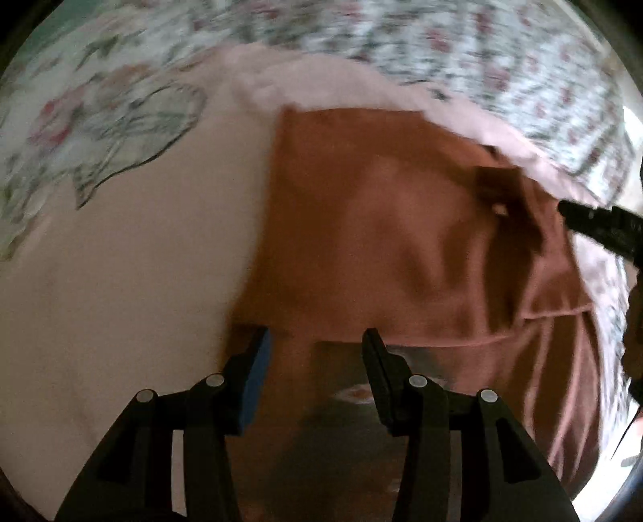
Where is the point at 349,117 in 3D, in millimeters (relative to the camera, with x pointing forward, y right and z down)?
(231, 36, -165)

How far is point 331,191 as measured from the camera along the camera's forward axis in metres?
0.20

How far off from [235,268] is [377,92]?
0.29m

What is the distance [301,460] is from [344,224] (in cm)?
16.6

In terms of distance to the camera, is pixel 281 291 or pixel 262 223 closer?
pixel 281 291

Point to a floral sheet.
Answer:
[462, 44]

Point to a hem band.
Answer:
[555,313]

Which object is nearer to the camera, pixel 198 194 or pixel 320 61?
pixel 198 194

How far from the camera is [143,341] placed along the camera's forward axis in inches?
5.07

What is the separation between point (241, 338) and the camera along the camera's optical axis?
14.4 cm

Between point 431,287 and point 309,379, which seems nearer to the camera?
point 309,379

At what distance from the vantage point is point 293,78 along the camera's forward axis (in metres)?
0.25

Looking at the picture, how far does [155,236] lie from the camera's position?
0.16 meters

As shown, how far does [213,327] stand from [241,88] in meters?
0.27

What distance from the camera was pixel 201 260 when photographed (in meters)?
0.16

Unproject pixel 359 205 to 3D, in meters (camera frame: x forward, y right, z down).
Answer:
(0.196, 0.035, -0.052)

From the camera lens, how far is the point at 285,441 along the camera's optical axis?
11.7 centimetres

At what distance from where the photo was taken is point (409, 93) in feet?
0.90

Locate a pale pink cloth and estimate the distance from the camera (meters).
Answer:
(121, 281), 0.141 meters

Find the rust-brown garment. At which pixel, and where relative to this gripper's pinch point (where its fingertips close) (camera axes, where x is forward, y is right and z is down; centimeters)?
[362,209], offset (6.4, 3.7, -8.3)

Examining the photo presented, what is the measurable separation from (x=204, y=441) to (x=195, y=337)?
10.1 cm
